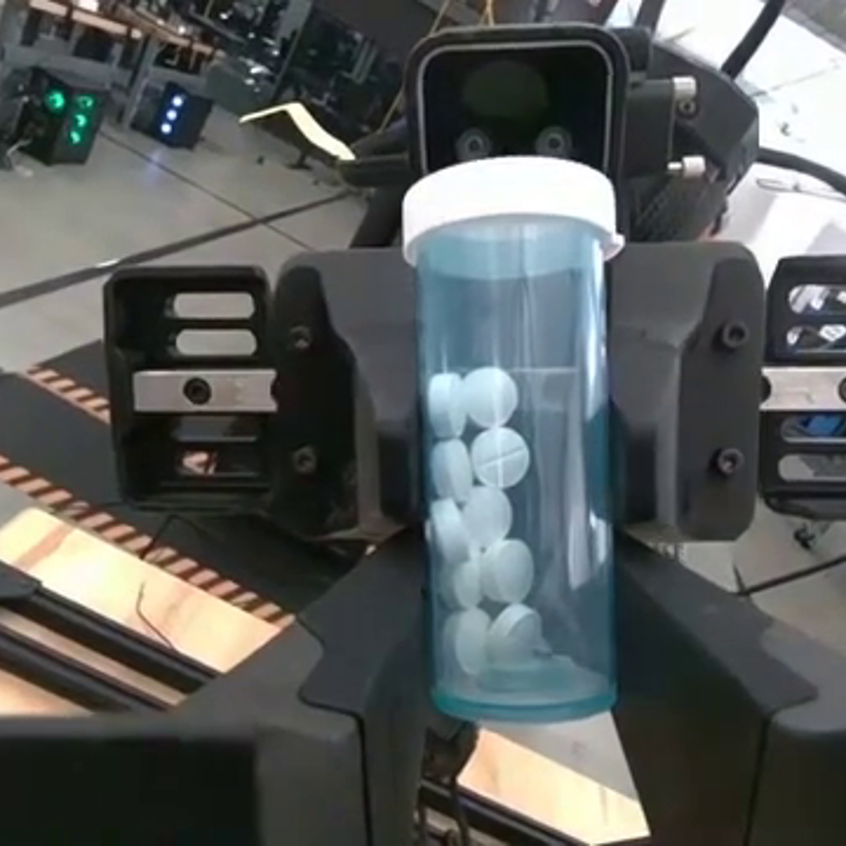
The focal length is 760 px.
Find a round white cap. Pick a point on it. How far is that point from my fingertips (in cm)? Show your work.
Where the fingertips would meet: pixel (515, 562), depth ≈ 11.0 cm
Round white cap: pixel (515, 186), depth ≈ 8.9 cm
Forward = object depth - fingertip depth = 8.9 - 11.0 = -2.1 cm
Right of the fingertips ≈ -0.2 cm
Down from the fingertips ≈ -4.8 cm
Distance = √(forward² + right² + down²) = √((-2.1)² + (-0.2)² + (-4.8)²) = 5.2 cm
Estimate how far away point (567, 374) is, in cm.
9.0
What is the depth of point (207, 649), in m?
0.677
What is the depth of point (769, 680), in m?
0.063
